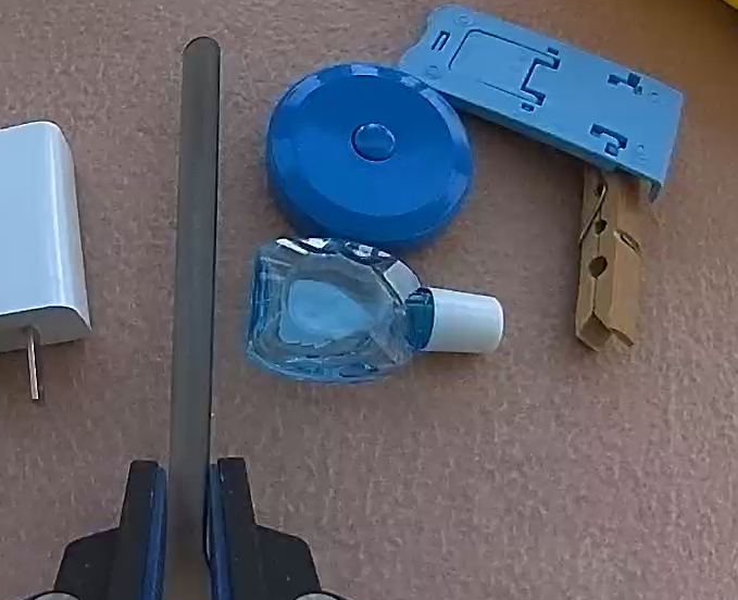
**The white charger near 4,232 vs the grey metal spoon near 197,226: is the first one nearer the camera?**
yep

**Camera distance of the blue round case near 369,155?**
154 mm

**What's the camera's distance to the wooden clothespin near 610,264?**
157 mm

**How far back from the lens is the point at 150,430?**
138 mm

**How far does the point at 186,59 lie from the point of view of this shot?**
161 mm

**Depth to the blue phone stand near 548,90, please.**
172 mm

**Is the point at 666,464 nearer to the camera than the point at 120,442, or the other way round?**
the point at 120,442

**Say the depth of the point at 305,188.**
149 mm

